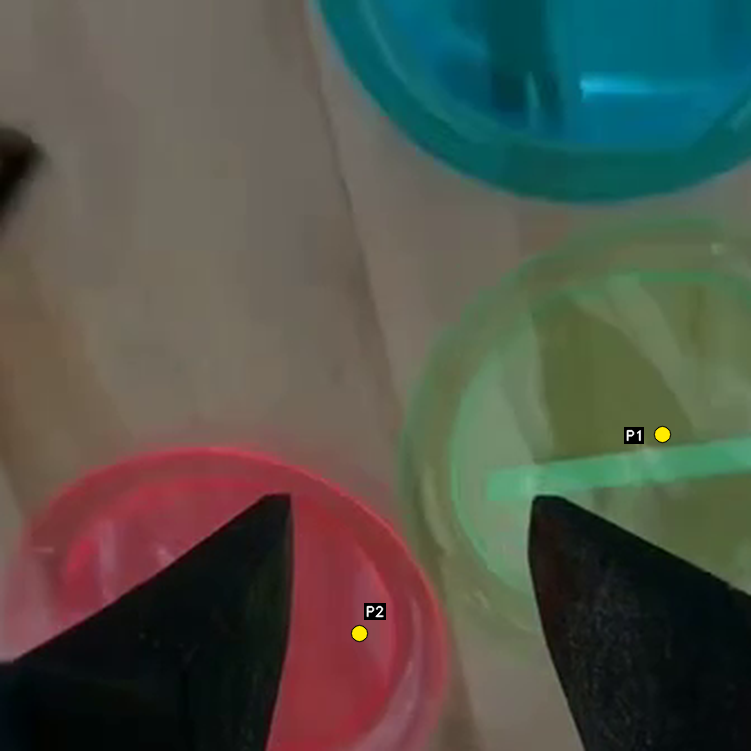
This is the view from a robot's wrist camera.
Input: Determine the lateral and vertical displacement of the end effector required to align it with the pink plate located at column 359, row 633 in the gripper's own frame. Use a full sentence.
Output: For the TCP to aim directly at the pink plate located at column 359, row 633, the required in-plane correction is 1.1 cm left and 11.1 cm down.
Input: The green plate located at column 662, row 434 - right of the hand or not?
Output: Yes
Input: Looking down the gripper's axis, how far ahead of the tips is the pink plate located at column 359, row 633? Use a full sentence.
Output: Moving straight along its axis, the tool tip reaches the level of the pink plate located at column 359, row 633 after 12.3 cm.
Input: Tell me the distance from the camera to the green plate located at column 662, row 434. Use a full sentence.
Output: The estimated depth of the green plate located at column 662, row 434 from the camera is 23.6 cm.
